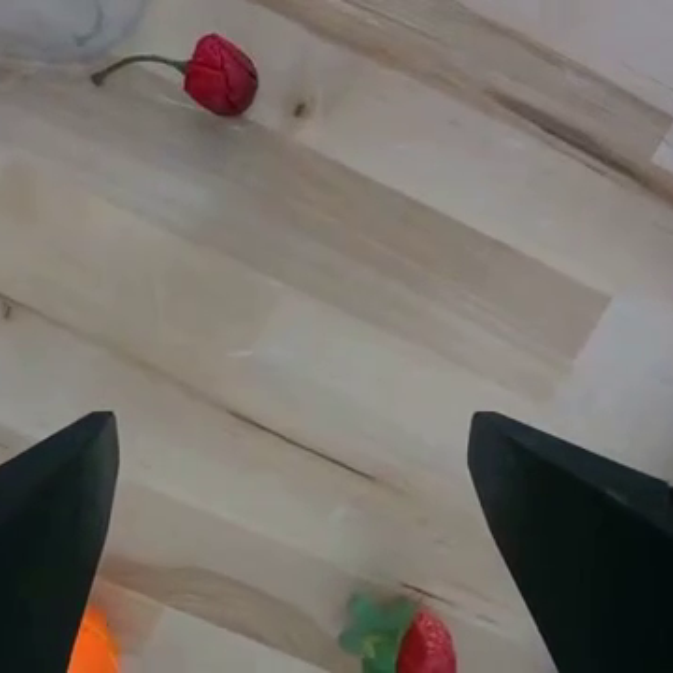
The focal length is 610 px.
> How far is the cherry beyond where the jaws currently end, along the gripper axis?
Along where the gripper points, the separation between its tips and the cherry is 98 mm.
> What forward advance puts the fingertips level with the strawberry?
The forward offset of the strawberry from the gripper's fingertips along the gripper's pointing direction is 64 mm.
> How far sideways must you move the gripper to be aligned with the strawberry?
The horizontal offset in the image from the tool tip to the strawberry is 49 mm to the right.
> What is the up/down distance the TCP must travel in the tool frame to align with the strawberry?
In gripper coordinates, the vertical delta from the gripper's pointing axis to the strawberry is 119 mm down.
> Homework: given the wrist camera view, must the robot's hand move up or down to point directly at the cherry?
In my own camera frame, to point at the cherry I have to go up.
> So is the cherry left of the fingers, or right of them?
The cherry is positioned to the gripper's left.
